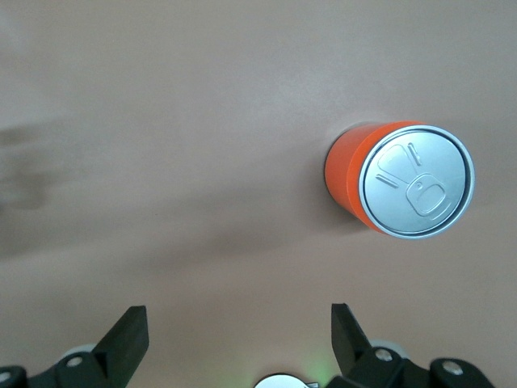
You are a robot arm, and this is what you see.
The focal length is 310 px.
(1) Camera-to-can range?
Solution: approximately 17.4 inches
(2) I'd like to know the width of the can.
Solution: approximately 6.6 inches
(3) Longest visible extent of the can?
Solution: approximately 9.4 inches
